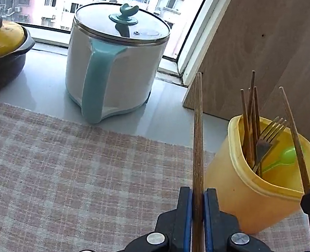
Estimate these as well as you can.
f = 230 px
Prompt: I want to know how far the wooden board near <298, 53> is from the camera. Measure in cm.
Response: ~38.5 cm

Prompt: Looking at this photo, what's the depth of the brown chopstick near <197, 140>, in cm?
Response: ~14.1 cm

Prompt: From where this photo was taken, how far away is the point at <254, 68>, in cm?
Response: ~41.6 cm

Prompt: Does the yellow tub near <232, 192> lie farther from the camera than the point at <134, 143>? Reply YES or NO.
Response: NO

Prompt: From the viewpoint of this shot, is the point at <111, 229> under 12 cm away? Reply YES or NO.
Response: NO

